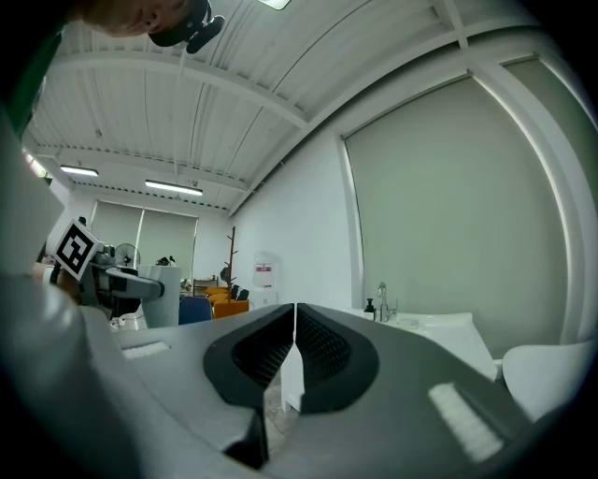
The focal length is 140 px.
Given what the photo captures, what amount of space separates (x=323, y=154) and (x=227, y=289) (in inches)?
143.71

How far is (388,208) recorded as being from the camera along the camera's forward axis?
1030 millimetres

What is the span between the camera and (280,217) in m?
2.03

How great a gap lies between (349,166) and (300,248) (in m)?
1.05

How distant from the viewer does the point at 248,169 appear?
2.57m

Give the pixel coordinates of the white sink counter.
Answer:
[439,322]

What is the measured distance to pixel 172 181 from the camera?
2567 mm

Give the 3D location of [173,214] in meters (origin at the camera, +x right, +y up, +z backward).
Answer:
(-3.831, 0.641, -3.566)

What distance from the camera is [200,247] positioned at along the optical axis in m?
3.84

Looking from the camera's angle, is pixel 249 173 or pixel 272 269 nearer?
pixel 272 269

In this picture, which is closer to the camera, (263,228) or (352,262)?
(352,262)

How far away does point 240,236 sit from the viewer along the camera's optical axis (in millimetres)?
3481

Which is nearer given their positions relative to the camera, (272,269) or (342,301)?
(342,301)

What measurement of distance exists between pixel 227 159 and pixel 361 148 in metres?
2.21

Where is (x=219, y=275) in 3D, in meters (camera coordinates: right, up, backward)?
(-2.381, -1.241, -3.962)

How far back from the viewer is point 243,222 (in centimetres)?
345.4

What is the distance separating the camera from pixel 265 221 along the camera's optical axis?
2397mm

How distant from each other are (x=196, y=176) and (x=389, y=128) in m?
3.17
